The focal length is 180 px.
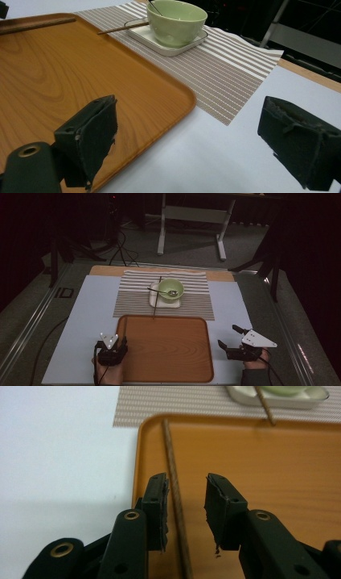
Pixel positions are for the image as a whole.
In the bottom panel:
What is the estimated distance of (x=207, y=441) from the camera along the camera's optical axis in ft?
0.627

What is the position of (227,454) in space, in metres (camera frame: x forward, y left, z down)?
(0.183, -0.059, -0.029)

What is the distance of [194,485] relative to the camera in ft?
0.511

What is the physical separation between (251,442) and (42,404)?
0.821ft

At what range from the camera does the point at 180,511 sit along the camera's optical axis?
0.139 meters

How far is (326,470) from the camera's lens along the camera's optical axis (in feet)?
0.605

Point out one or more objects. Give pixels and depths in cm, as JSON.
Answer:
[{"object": "chopstick", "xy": [173, 474], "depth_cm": 15.9}]

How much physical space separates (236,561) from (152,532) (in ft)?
0.259

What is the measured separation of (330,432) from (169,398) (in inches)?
8.50

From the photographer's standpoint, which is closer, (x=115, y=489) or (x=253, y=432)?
(x=115, y=489)

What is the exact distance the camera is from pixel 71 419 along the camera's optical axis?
0.197 m

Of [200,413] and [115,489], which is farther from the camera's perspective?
[200,413]

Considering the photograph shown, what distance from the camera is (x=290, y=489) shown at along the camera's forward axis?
16.6 centimetres

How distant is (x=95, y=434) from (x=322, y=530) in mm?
231

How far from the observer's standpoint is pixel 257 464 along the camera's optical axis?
180 millimetres

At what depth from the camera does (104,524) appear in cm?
13.2

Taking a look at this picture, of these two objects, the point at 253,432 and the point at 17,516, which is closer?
the point at 17,516

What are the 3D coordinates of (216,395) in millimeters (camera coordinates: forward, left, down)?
(258, -68, -130)
